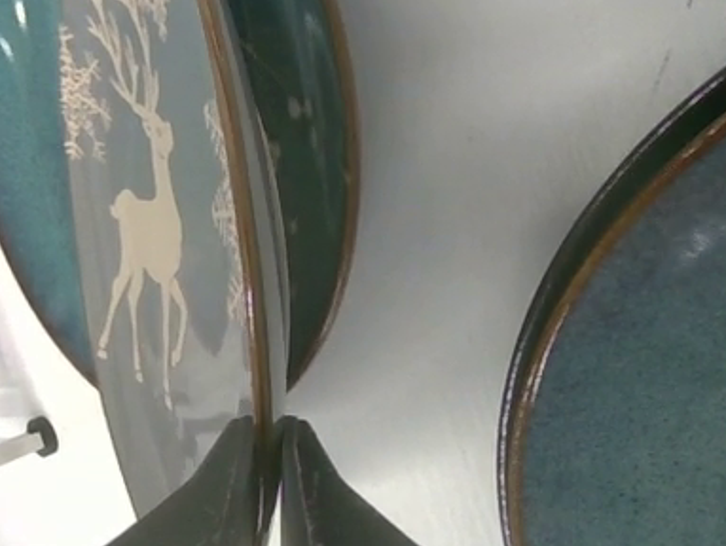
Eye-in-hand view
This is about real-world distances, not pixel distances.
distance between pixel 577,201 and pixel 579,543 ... 0.08 m
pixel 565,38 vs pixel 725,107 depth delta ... 0.05 m
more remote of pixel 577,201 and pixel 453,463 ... Pixel 453,463
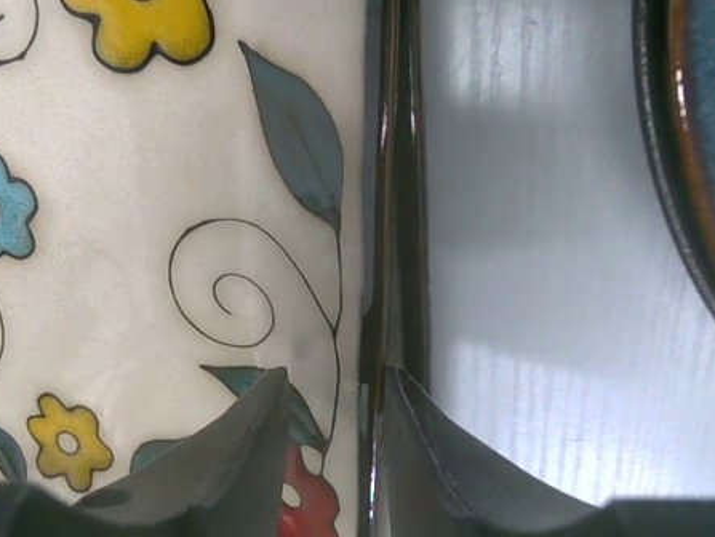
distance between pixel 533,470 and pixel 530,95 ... 0.10 m
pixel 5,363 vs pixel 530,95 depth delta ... 0.06 m
